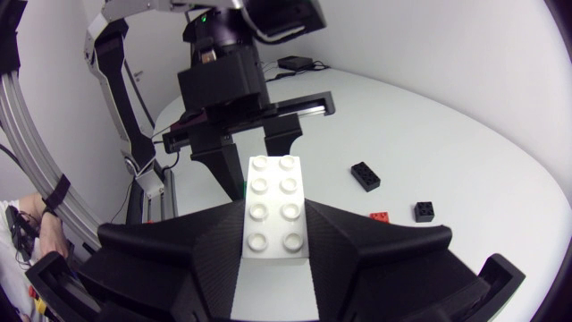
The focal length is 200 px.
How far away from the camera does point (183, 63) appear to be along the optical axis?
8.039 feet

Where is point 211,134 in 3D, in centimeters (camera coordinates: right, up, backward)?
(-5.6, 1.3, -16.2)

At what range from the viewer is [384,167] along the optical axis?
1.291 feet

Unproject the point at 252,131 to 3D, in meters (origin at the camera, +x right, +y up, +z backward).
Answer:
(-0.082, 0.059, -0.639)

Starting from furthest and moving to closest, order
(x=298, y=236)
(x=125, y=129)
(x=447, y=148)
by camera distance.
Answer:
(x=447, y=148)
(x=125, y=129)
(x=298, y=236)

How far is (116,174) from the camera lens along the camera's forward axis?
1.805 metres

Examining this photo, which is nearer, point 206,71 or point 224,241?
point 224,241

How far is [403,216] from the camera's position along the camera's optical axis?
291mm

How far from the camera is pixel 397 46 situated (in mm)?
604

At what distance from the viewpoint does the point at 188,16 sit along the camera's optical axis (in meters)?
2.081

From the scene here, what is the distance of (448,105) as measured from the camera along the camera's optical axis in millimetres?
521

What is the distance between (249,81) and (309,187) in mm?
323

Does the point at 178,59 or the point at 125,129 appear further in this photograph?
the point at 178,59

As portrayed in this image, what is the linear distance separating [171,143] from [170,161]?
51.3 centimetres

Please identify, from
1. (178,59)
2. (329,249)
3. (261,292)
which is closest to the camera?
(329,249)

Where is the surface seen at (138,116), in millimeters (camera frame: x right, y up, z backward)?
(-2014, 490, -2416)

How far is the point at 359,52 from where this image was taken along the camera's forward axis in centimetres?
79.1

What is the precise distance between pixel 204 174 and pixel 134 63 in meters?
2.686

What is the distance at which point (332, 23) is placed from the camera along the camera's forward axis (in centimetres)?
82.7

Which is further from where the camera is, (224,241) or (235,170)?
(235,170)

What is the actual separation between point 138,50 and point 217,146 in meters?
2.963

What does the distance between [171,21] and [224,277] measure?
3.038 meters

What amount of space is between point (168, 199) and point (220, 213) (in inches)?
16.47
